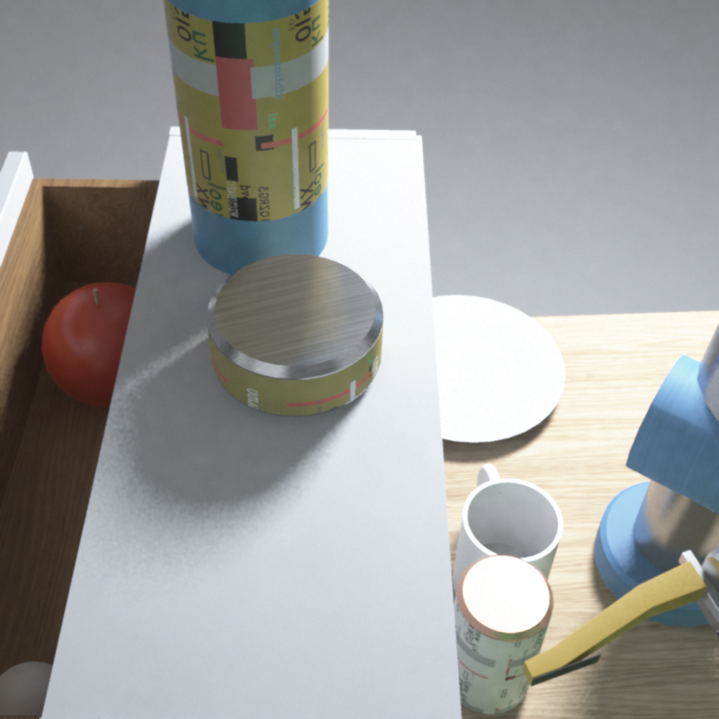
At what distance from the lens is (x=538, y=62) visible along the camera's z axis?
2.576 m

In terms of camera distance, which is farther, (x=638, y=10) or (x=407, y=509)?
(x=638, y=10)

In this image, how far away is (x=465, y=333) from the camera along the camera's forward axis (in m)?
1.023

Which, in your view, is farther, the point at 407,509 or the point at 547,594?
the point at 547,594

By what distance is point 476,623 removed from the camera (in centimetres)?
67.7

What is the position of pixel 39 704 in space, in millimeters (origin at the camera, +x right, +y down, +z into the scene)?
(-147, 158, 466)

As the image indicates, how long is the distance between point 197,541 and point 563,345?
0.652 m

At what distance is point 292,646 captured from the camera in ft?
1.330

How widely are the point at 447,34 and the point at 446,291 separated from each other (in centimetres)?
98.3

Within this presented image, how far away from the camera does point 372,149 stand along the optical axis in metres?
0.635

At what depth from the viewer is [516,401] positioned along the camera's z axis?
0.962 m

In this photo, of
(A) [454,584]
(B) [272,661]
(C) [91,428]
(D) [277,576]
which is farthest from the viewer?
(A) [454,584]

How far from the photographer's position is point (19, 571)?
555 mm

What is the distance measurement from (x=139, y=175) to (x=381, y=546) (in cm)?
191.4

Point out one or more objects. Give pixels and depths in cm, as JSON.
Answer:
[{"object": "plate", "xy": [492, 369], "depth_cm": 99.2}]

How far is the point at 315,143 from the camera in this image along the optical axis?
1.669 ft

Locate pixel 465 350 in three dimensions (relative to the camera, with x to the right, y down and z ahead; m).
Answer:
(0.105, -0.009, 1.009)

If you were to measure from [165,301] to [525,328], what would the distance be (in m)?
0.546
